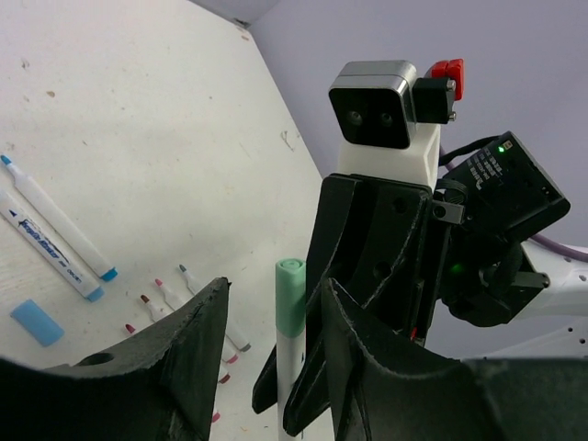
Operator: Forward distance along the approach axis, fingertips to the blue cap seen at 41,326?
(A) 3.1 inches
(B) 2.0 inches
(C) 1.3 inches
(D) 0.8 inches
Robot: D
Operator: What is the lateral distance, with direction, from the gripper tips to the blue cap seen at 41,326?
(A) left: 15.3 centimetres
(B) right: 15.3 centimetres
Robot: A
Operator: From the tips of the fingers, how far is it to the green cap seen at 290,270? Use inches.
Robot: 0.6 inches
